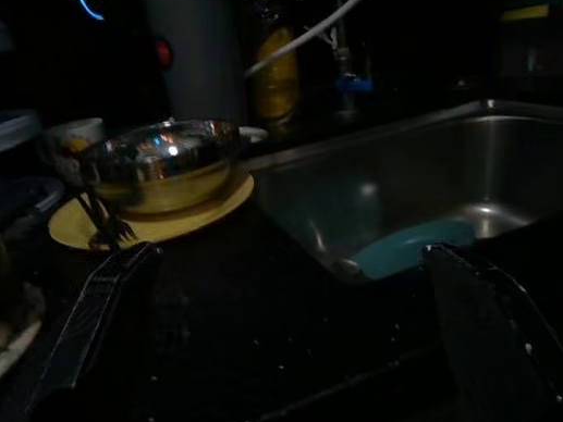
larger camera distance point (x=161, y=125) or point (x=253, y=343): point (x=161, y=125)
point (x=391, y=151) camera range: 72 cm
more distant of point (x=456, y=274) / point (x=164, y=69): point (x=164, y=69)
depth to point (x=525, y=211): 73 cm
point (x=211, y=203) depth from viewpoint: 45 cm
